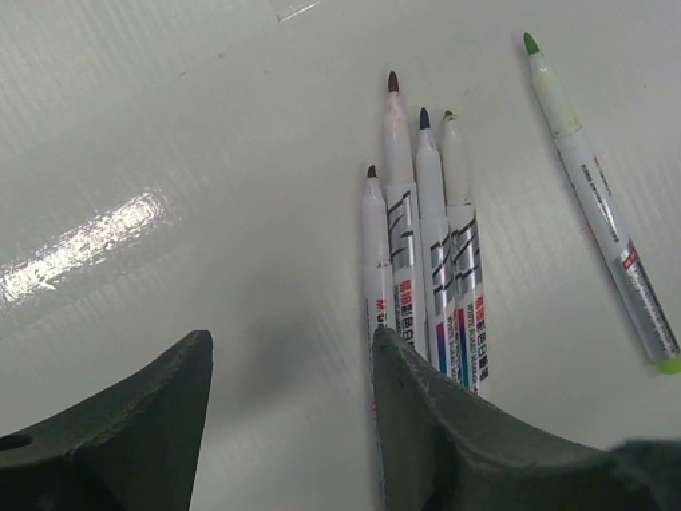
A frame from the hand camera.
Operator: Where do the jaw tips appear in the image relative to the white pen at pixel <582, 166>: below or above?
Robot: Below.
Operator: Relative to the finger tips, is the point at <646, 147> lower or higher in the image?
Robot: Higher.
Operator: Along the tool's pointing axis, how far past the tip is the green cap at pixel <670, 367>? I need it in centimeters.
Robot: About 1.5 cm.
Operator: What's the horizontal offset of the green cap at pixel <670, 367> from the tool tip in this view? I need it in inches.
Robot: 5.5 in right.
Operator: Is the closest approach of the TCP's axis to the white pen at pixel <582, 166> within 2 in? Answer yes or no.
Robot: No.
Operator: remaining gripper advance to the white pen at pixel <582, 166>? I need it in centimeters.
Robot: About 5.7 cm.
